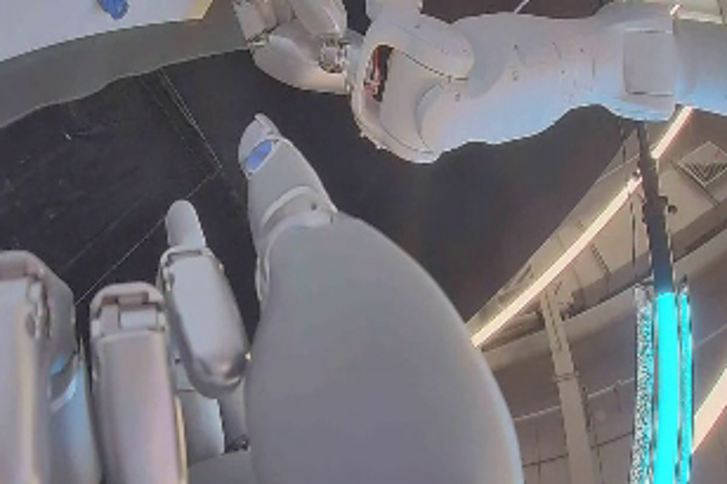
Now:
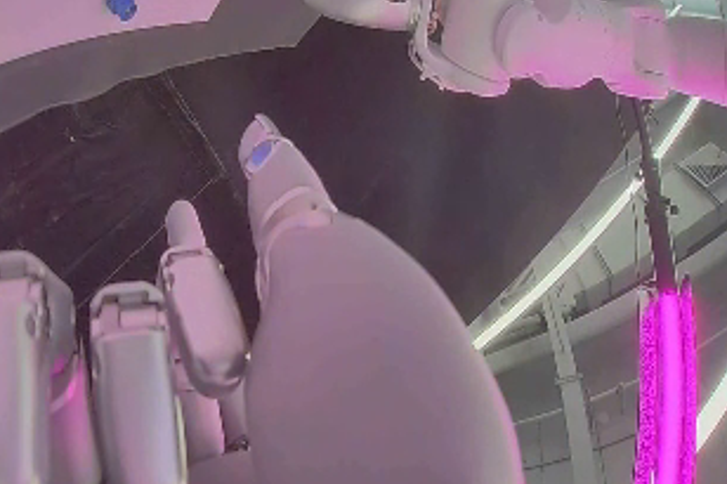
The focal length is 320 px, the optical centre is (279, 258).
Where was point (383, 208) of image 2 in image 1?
[380, 206]
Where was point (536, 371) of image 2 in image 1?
[534, 369]
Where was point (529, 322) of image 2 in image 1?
[527, 319]
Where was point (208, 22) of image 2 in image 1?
[203, 20]
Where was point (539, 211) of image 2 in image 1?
[537, 209]
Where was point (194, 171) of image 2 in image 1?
[192, 168]
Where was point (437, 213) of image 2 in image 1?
[435, 211]
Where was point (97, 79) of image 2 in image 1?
[91, 77]
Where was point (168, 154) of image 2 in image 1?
[165, 152]
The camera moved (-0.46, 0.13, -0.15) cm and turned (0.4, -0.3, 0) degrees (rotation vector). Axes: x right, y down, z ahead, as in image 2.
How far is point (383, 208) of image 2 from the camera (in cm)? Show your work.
Same point in image 1: (380, 206)
Lens distortion: too large to triangulate
Depth by eye ≈ 96.9 cm
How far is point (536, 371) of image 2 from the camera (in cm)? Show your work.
Same point in image 1: (534, 369)
Lens distortion: too large to triangulate
Depth by eye ≈ 195.3 cm
